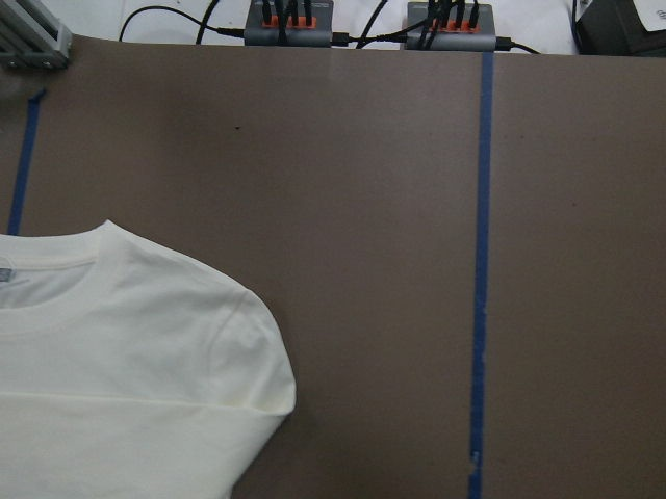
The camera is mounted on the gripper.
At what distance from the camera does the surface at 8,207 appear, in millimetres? Its depth is about 416 millimetres.
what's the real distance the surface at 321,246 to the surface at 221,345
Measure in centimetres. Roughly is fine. roughly 11 centimetres
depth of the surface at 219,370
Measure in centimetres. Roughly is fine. Roughly 39 centimetres from the viewpoint.
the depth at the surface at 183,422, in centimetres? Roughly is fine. The camera is 38 centimetres from the surface at 183,422.
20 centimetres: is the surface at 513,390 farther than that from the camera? yes
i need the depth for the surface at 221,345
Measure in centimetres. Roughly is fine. About 39 centimetres.
